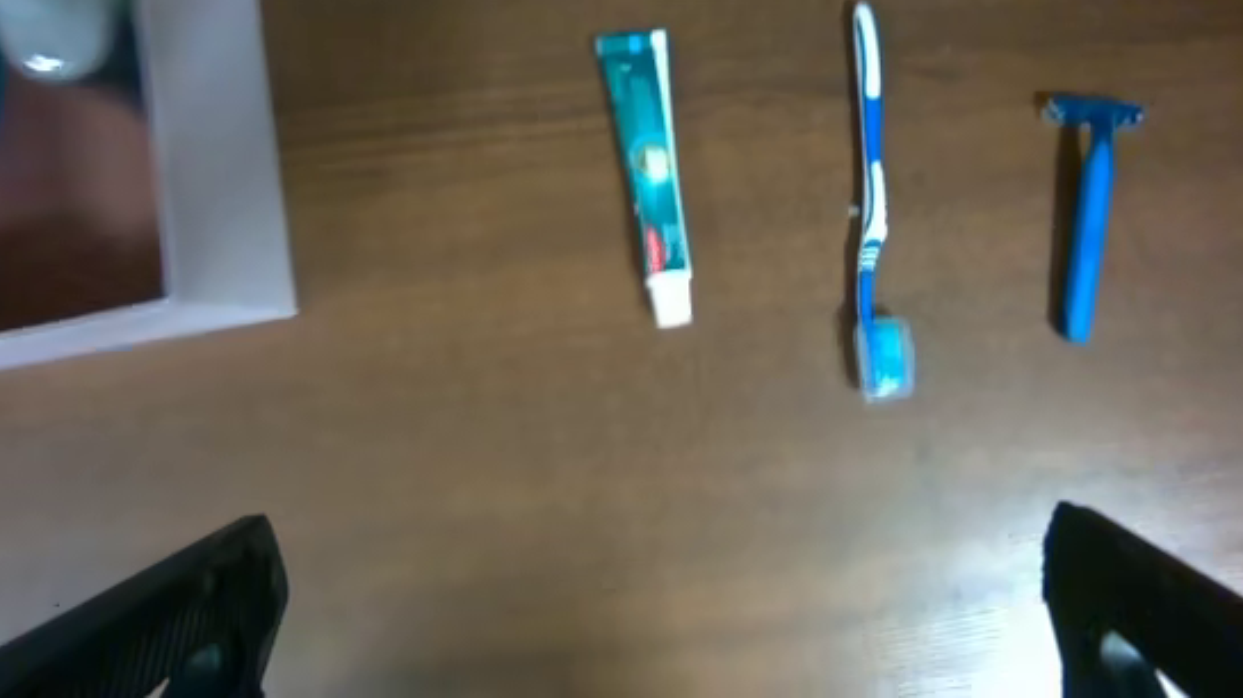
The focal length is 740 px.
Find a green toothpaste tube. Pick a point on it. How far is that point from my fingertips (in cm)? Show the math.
Where the fingertips would meet: at (634, 556), depth ~ 9.5 cm
Green toothpaste tube: at (630, 51), depth ~ 36.7 cm
Ahead = object depth - fingertip depth = 36.7 - 9.5 = 27.2 cm
Right of the fingertips ~ -0.3 cm
Down from the fingertips ~ -15.1 cm
Distance = sqrt(ahead**2 + right**2 + down**2) = sqrt(27.2**2 + (-0.3)**2 + (-15.1)**2) = 31.1 cm
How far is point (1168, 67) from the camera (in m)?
0.356
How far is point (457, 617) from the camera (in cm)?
35.7
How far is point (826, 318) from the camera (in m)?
0.357
